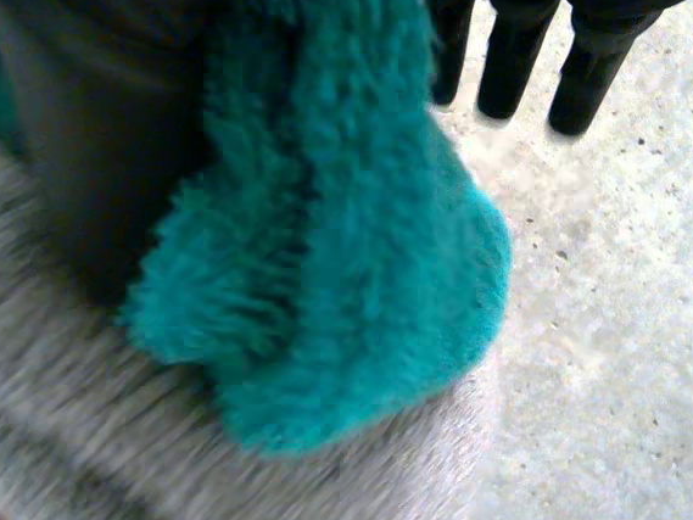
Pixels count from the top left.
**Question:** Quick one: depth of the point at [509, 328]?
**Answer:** Close to 55.6 cm.

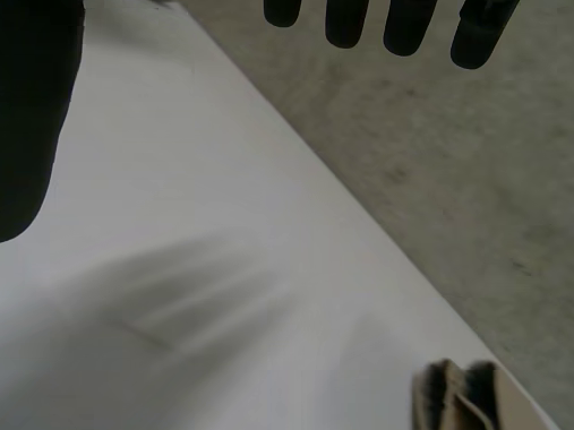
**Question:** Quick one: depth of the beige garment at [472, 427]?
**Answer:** Close to 32.7 cm.

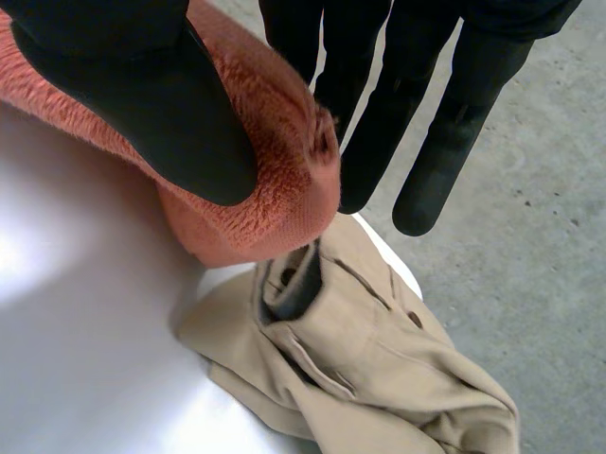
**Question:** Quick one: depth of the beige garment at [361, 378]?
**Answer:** Close to 18.7 cm.

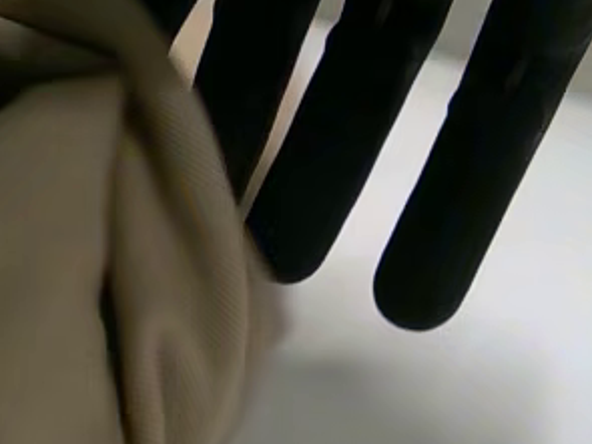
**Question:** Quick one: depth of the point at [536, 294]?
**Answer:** Close to 25.1 cm.

